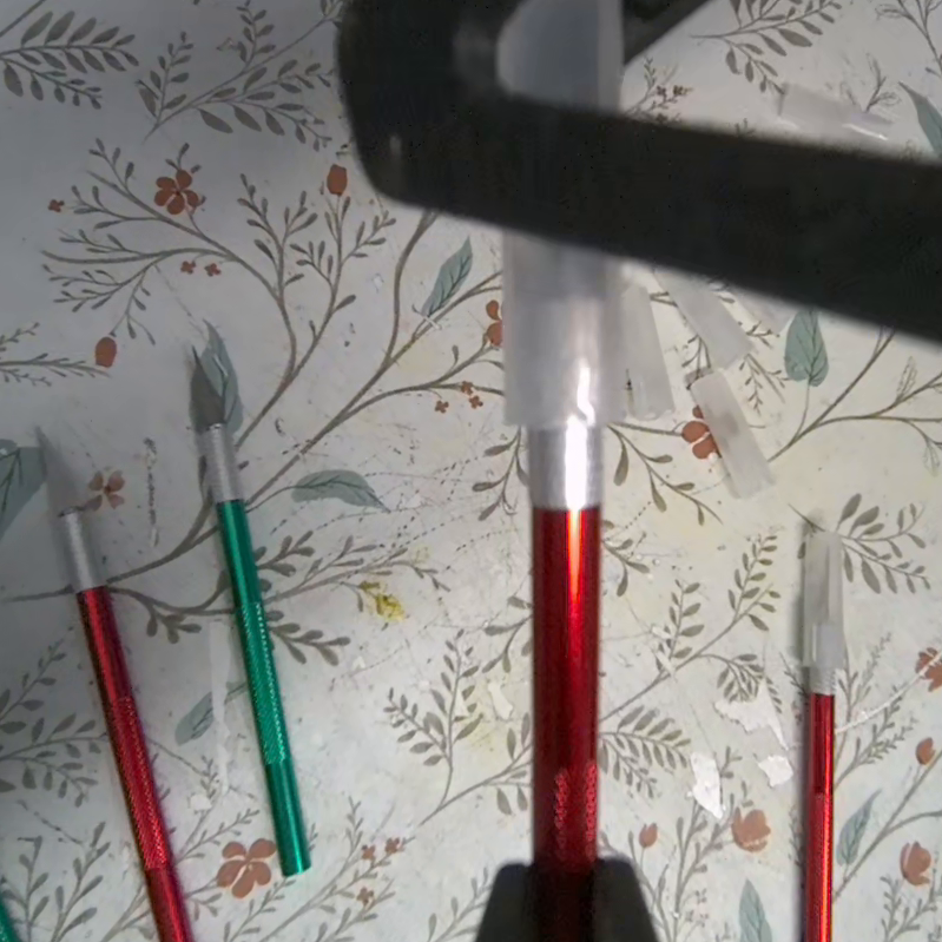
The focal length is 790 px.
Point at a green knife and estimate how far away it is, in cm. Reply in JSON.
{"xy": [209, 410], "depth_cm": 22.9}
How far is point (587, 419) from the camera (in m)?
0.079
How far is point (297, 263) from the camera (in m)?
0.245
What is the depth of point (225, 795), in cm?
21.0
